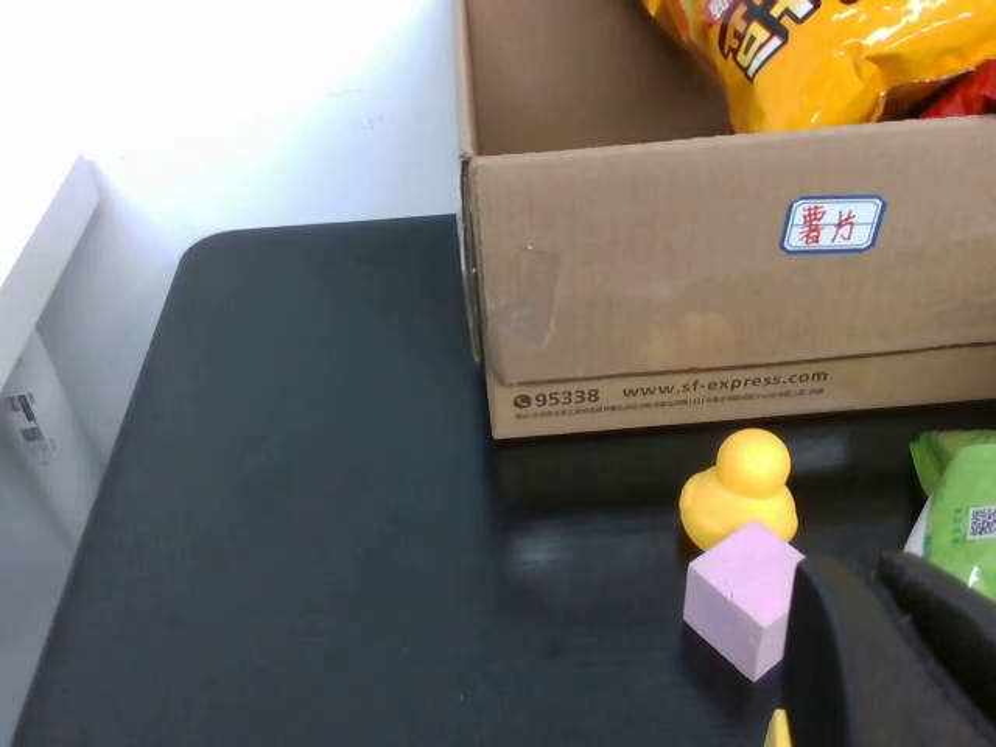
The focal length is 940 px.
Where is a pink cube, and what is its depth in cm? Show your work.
Pixel: (738, 590)
Opposite edges: (708, 642), (794, 547)
Size in the image = √((794 − 708)² + (642 − 547)²) = 128 px
Real size ≈ 4.8 cm
Distance = focal length × real size ÷ size in the image = 940 × 4.8 ÷ 128 = 35.2 cm
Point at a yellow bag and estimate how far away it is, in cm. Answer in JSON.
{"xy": [797, 63], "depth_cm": 36.7}
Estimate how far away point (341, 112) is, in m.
0.57
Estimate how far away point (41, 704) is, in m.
0.35
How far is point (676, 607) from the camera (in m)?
0.37
